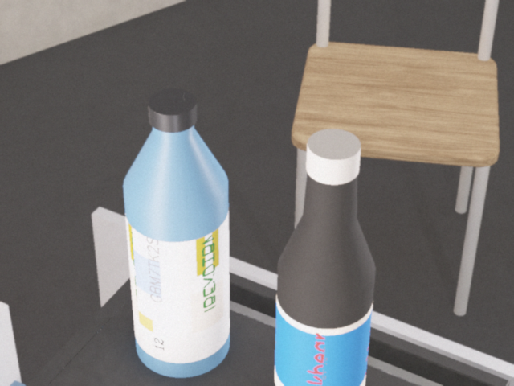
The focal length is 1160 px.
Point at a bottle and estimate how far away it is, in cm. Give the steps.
Position in the image: (178, 243)
Edge pixels: (127, 234), (228, 231)
Size in the image = √((228 − 127)² + (234 − 231)²) = 101 px
Real size ≈ 6.7 cm
Depth = focal length × real size / size in the image = 1160 × 6.7 / 101 = 77.0 cm
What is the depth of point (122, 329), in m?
0.861
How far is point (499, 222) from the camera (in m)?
2.969
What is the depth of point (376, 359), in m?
0.886
